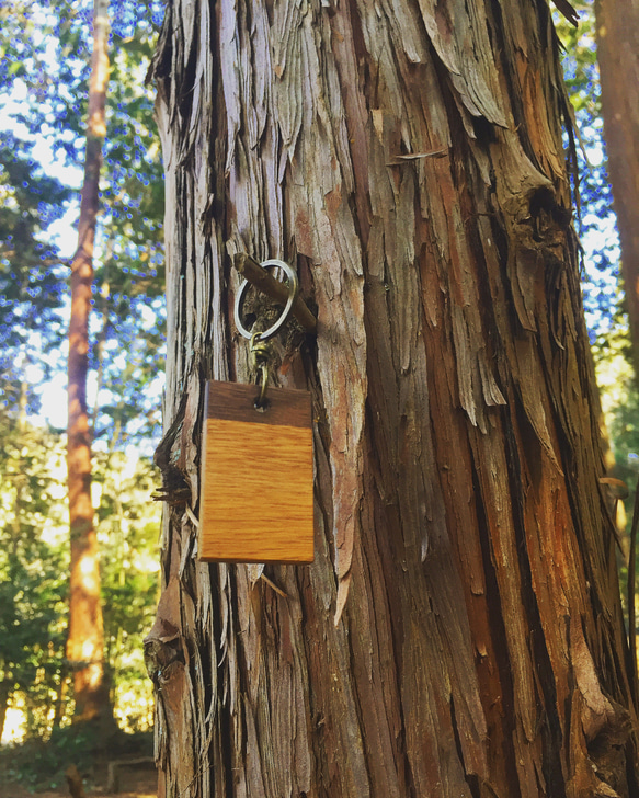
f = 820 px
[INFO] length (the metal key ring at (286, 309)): 3 centimetres
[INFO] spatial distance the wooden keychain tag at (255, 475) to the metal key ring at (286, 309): 6 centimetres
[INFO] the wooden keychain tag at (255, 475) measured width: 3 centimetres
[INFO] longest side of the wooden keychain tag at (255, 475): 7 centimetres
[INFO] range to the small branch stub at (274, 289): 28 centimetres
